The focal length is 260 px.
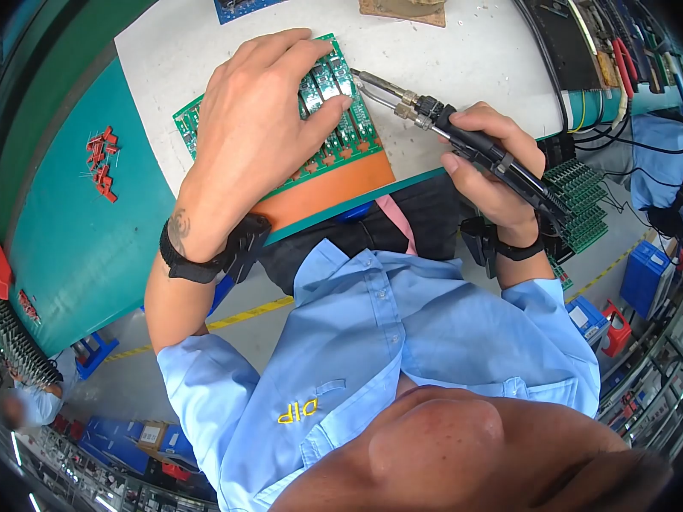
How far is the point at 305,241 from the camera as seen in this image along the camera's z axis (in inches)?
18.82

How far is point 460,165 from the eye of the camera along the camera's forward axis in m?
0.180

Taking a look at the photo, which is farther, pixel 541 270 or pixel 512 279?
pixel 512 279

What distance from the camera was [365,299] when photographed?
371mm

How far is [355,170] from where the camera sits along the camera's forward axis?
238 mm

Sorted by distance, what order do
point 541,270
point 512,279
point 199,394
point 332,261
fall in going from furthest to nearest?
1. point 332,261
2. point 512,279
3. point 541,270
4. point 199,394

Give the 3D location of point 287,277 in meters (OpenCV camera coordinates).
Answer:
(-0.104, 0.042, 0.502)

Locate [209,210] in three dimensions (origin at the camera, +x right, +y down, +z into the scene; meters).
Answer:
(-0.088, -0.030, 0.157)

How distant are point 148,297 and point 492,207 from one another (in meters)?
0.340

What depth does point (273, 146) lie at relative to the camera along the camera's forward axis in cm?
15.1

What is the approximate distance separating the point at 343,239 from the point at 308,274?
0.092m

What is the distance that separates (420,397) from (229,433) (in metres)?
0.218

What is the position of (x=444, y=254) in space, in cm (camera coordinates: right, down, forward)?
(21.0, -0.3, 50.9)

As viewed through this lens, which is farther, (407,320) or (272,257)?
(272,257)

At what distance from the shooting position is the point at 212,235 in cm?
17.0

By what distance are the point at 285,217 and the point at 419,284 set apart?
228 mm

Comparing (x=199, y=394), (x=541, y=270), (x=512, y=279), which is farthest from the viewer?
(x=512, y=279)

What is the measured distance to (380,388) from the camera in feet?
0.681

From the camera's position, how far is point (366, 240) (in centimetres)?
48.1

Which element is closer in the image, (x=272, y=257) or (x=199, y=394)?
(x=199, y=394)

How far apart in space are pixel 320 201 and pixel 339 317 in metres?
0.185

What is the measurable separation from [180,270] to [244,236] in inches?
2.64

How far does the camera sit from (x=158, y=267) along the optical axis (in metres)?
0.195
